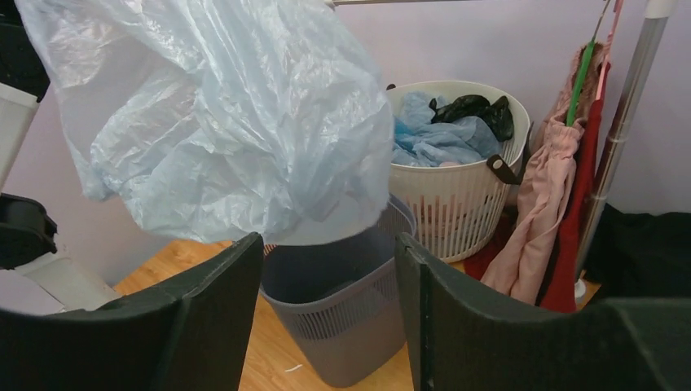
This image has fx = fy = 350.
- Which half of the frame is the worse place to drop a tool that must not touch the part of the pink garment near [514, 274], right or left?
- Right.
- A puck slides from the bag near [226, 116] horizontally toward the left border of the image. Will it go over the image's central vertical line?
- No.
